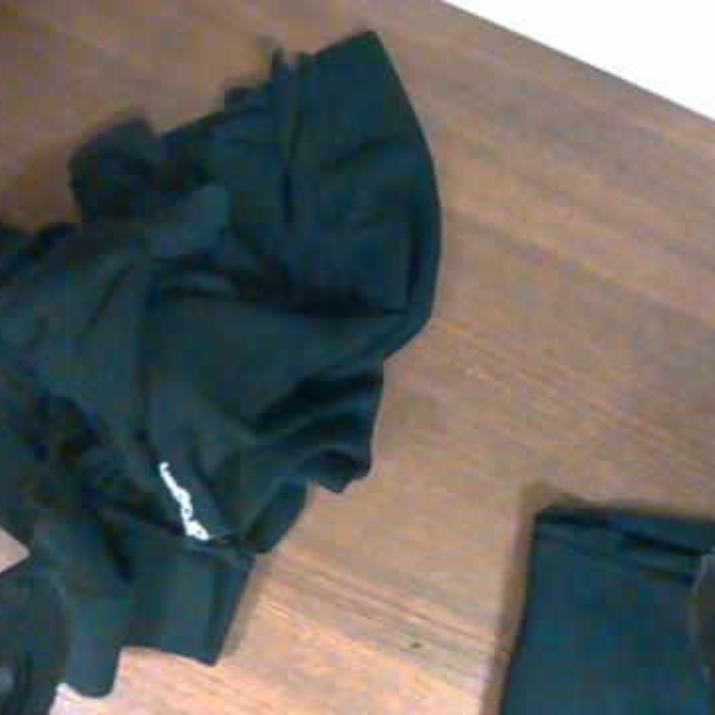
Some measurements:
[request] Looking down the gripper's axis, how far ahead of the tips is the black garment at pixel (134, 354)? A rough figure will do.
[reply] About 0.21 metres, forward only.
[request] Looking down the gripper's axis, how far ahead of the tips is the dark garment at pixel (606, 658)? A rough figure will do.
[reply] About 0.20 metres, forward only.
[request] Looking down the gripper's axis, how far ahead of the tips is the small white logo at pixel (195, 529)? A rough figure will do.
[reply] About 0.19 metres, forward only.
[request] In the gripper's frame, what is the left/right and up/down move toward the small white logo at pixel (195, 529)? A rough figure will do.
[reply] The gripper should go 0.10 metres to the left and 0.16 metres down.
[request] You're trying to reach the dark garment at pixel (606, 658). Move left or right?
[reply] I'm going with right.
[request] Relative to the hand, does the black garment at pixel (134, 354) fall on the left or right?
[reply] My answer: left.
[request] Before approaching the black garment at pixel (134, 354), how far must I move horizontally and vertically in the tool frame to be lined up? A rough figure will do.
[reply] To line the gripper up with the black garment at pixel (134, 354) in its own frame, it should move 0.12 metres to the left and 0.06 metres down.
